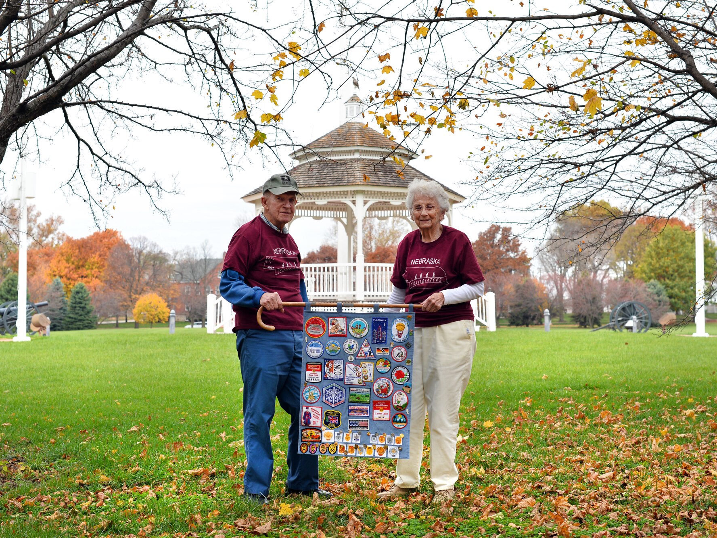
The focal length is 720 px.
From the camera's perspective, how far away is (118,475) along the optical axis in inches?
231

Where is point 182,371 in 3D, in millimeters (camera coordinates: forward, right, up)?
(13061, -3191, -1863)

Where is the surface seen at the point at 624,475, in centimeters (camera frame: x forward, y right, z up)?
(566, 211, -164)

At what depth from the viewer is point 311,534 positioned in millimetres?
4239

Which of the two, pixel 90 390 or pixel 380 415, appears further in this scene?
pixel 90 390

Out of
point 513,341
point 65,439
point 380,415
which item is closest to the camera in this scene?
point 380,415

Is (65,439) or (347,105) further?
(347,105)

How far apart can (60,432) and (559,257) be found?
3257cm

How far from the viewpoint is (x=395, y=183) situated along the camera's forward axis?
19.3 m

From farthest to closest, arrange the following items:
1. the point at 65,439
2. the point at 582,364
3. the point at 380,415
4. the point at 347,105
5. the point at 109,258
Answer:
the point at 109,258 → the point at 347,105 → the point at 582,364 → the point at 65,439 → the point at 380,415

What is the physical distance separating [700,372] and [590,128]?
706 cm

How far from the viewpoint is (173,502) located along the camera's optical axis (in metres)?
5.09

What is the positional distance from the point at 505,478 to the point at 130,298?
47108 millimetres

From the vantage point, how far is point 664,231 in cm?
4225

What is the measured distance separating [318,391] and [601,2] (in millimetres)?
5064

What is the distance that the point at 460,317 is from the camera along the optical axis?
485cm

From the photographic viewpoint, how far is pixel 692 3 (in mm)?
8151

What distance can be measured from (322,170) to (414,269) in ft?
50.9

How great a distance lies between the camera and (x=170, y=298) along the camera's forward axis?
5175 centimetres

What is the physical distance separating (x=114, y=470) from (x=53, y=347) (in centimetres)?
1328

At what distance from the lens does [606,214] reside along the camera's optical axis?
9.20 metres

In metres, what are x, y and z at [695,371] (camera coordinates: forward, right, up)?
(12.96, 6.11, -1.86)

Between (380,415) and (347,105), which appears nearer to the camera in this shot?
(380,415)
